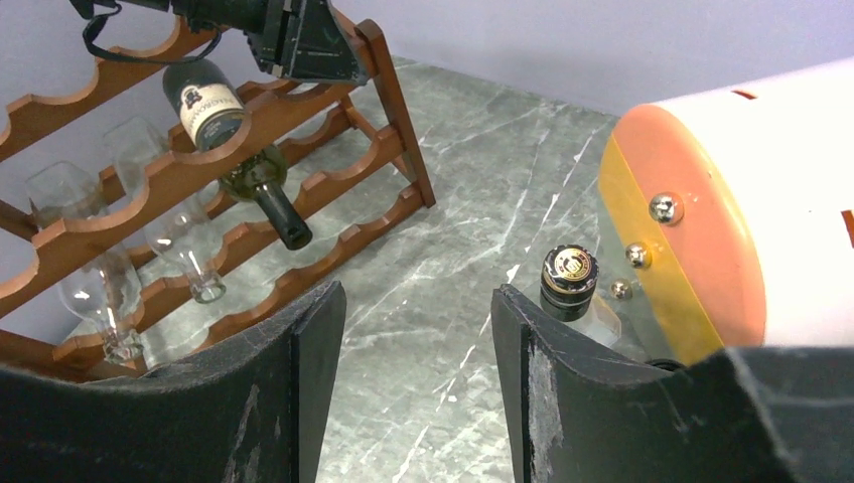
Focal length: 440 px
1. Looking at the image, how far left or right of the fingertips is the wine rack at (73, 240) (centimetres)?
left 28.0 cm
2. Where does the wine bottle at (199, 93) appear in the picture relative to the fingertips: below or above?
above
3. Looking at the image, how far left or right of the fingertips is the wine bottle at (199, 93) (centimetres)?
left 25.2 cm
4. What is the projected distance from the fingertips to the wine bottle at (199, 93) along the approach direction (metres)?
0.344 m
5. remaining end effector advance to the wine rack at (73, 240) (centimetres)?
13.6 cm
